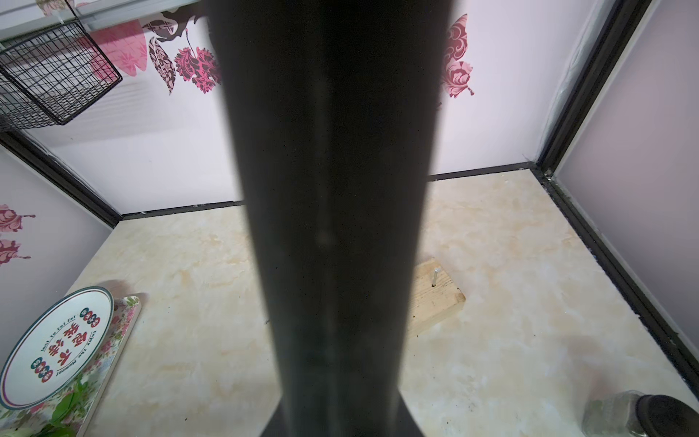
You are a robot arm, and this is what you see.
The camera's distance to the spot at (86, 292) is greater than its distance to the spot at (542, 418) by 9.1 in.
From where the picture was taken, the spot at (496, 340) is about 14.6 in away.
The photo places the spot at (623, 402) at a depth of 9.9 in.
By my estimate, the spot at (563, 82) is 19.4 in from the camera.
The distance separating the spot at (496, 340) and the spot at (86, 292) is roughly 32.0 in.
